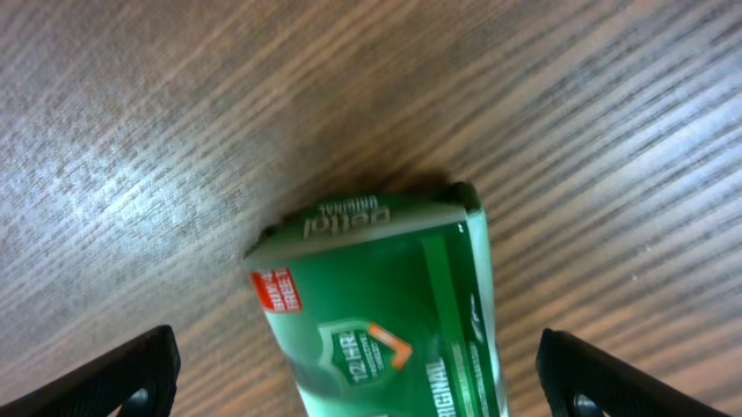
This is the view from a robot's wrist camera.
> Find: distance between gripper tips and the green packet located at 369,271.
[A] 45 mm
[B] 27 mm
[B]
